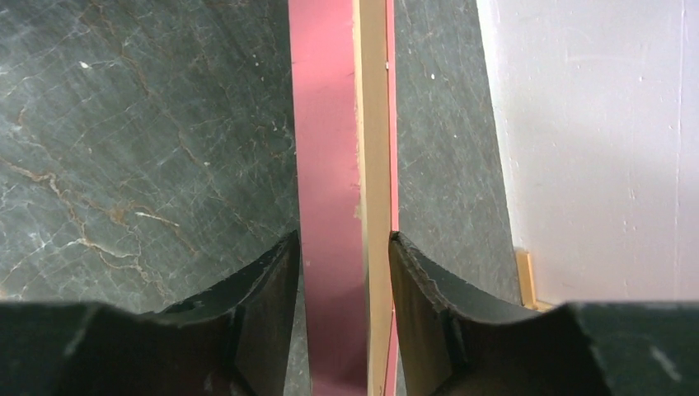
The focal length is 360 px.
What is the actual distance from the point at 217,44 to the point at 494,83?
0.477 m

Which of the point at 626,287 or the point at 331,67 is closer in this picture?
the point at 331,67

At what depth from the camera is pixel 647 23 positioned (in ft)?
1.487

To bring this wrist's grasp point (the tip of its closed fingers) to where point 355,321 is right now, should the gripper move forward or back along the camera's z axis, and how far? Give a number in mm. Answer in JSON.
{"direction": "back", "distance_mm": 29}

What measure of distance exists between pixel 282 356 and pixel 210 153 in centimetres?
24.5

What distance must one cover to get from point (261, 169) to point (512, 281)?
0.583 meters

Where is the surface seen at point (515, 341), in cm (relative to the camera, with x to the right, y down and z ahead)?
(1.9, 1.7, 4.1)

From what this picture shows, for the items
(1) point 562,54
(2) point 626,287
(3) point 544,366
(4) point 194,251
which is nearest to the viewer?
(3) point 544,366

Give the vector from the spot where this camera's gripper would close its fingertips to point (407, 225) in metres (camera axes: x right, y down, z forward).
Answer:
(0.082, 0.019, 0.332)

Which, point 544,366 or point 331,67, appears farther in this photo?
point 331,67

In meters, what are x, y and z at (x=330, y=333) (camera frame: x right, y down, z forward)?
(-0.006, 0.046, 0.122)

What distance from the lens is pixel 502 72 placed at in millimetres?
599

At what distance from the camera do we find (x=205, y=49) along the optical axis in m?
0.297

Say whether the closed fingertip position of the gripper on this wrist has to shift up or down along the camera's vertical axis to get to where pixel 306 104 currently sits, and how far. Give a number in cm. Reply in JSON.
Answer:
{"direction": "up", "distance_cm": 5.0}

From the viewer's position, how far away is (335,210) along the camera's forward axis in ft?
0.403

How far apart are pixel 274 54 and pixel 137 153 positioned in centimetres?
15.3

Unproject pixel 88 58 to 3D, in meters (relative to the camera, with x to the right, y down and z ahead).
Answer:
(-0.181, -0.098, 0.246)

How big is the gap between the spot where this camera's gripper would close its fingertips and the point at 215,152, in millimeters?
203

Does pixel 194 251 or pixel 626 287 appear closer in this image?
pixel 194 251

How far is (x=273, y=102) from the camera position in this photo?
13.38 inches

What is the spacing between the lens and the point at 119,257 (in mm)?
266

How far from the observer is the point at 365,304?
121mm

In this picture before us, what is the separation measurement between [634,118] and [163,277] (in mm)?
623

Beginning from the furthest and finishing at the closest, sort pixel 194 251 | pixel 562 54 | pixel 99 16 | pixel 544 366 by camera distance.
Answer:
1. pixel 562 54
2. pixel 194 251
3. pixel 99 16
4. pixel 544 366

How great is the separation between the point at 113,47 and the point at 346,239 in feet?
0.815

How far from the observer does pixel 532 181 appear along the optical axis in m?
0.644

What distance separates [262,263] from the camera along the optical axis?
0.346ft
